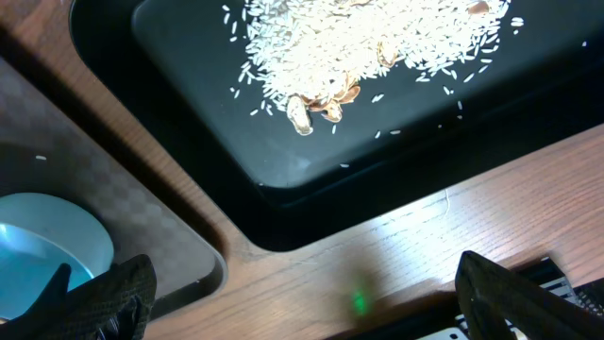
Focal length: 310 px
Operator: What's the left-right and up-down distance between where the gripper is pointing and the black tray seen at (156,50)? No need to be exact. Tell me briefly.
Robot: Correction is 3 inches left and 2 inches up.
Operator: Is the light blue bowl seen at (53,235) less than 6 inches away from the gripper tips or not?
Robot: No
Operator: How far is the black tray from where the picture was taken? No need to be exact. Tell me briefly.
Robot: 7 inches from the camera.
